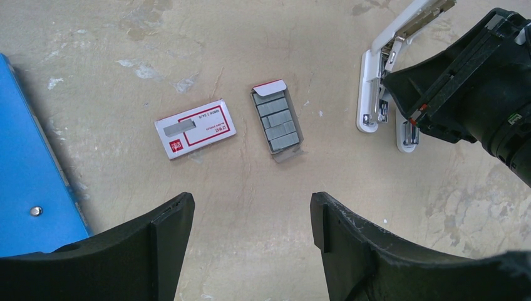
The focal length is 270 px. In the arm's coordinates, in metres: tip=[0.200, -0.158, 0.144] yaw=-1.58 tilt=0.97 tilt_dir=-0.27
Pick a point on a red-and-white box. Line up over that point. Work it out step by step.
Red-and-white box: pixel (201, 125)
Spot straight below the gripper: (215, 189)
Offset right in the picture ≈ -0.018 m
Offset up in the picture ≈ 0.061 m
Picture right, in the arm's axes = (cos(yaw), sin(yaw)) = (cos(-1.58), sin(-1.58)) = (-0.009, -1.000)
Picture up, in the arm's axes = (-sin(yaw), cos(yaw)) = (1.000, -0.009)
Move = offset right × picture right + offset up × picture up = -0.018 × (-0.009, -1.000) + 0.061 × (1.000, -0.009) = (0.061, 0.017) m
Goal = tip + move = (0.200, -0.158) + (0.061, 0.017) = (0.261, -0.141) m
Length of the move = √(0.061² + 0.017²) = 0.063 m
Lined up before moving (within 0.02 m)? 0.063 ≥ 0.02, so no
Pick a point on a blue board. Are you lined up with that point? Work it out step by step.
Blue board: pixel (34, 184)
Spot straight below the gripper: (215, 189)
Offset right in the picture ≈ -0.142 m
Offset up in the picture ≈ 0.006 m
Picture right, in the arm's axes = (cos(yaw), sin(yaw)) = (cos(-1.58), sin(-1.58)) = (-0.009, -1.000)
Picture up, in the arm's axes = (-sin(yaw), cos(yaw)) = (1.000, -0.009)
Move = offset right × picture right + offset up × picture up = -0.142 × (-0.009, -1.000) + 0.006 × (1.000, -0.009) = (0.007, 0.142) m
Goal = tip + move = (0.200, -0.158) + (0.007, 0.142) = (0.207, -0.016) m
Length of the move = √(0.007² + 0.142²) = 0.142 m
Lined up (within 0.02 m)? 0.142 ≥ 0.02, so no
